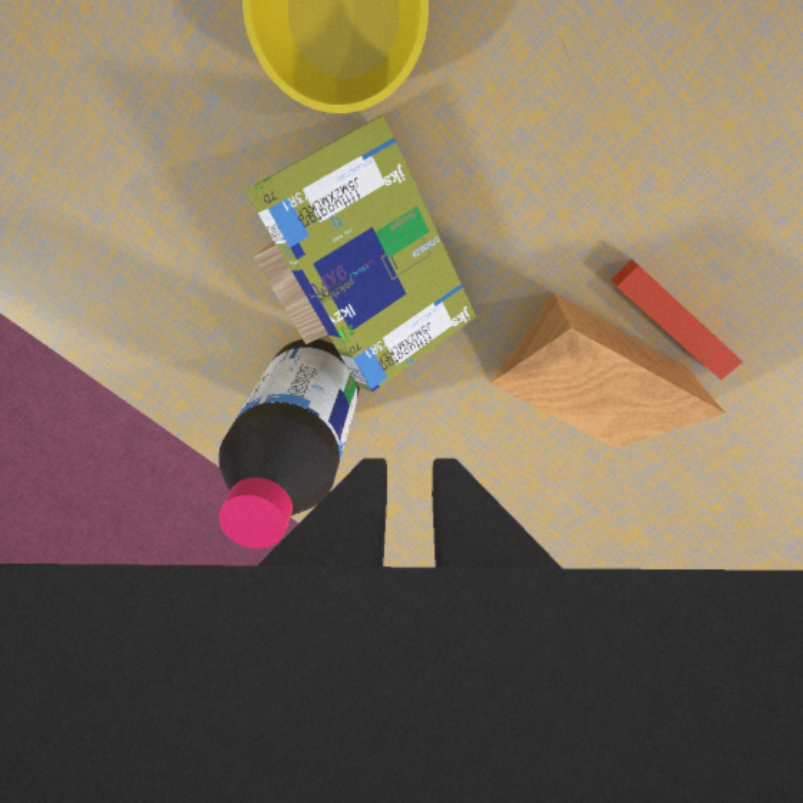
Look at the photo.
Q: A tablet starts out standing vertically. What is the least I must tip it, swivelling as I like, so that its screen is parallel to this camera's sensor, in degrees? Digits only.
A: 62
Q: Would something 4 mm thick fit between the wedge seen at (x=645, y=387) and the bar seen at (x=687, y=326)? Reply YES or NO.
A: YES.
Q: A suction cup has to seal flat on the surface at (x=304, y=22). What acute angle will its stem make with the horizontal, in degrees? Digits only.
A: 90
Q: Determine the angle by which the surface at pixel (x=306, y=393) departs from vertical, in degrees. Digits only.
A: 0
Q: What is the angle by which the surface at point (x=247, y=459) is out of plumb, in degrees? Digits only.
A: 31
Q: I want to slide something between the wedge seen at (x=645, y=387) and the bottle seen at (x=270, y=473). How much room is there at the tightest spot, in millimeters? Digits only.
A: 84
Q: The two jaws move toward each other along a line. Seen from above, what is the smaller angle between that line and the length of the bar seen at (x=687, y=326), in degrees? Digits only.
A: 39
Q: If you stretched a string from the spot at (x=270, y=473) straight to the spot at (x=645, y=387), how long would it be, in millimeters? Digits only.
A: 203
